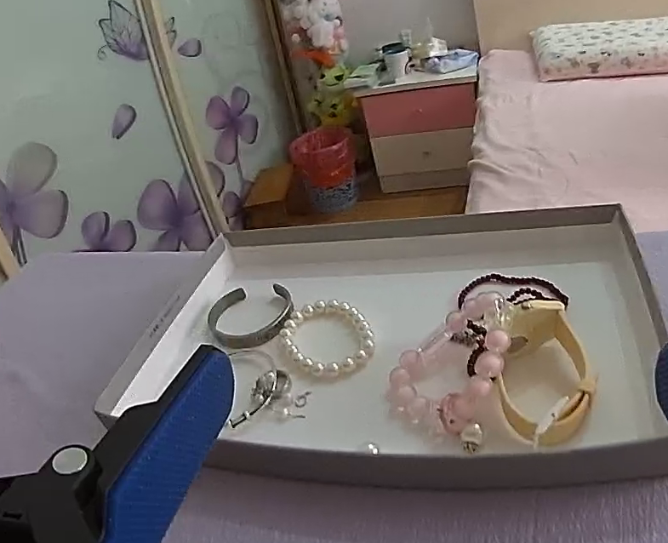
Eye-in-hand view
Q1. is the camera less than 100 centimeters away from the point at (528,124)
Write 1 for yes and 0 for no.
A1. 0

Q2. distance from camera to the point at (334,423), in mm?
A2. About 293 millimeters from the camera.

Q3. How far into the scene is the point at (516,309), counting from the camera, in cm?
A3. Roughly 26.4 centimeters from the viewpoint.

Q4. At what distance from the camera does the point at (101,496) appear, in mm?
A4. I'd estimate 73 millimeters.

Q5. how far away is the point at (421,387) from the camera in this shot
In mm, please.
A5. The depth is 297 millimeters.

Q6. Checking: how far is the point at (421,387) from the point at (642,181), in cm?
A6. They're about 90.1 centimeters apart.

